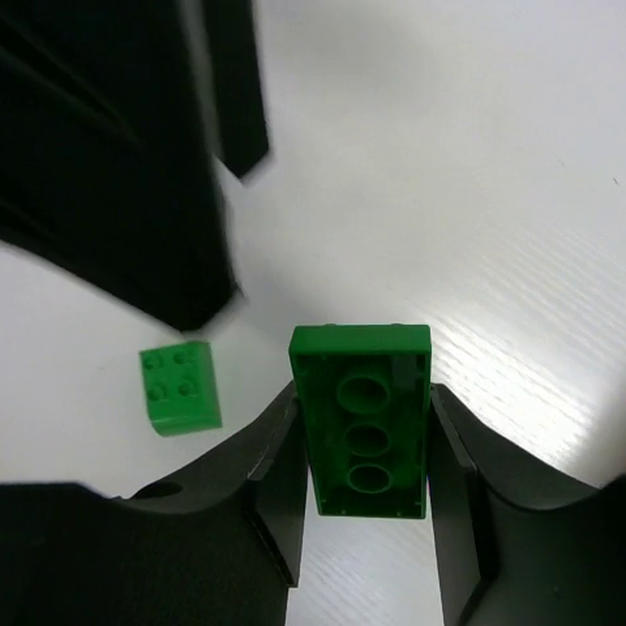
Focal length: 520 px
Q1. Compared with the small green lego at [178, 372], is the green brick at [360, 377] further right or left in the photo?
A1. Right

Q2. What depth direction, closer to the camera or farther from it, takes the small green lego at [178, 372] to the green brick at [360, 377]?
A2. Closer

Q3. Based on the photo, is the small green lego at [178, 372] too wide to grip with fingers that open to 7.5 centimeters? (Y/N)
A3. N

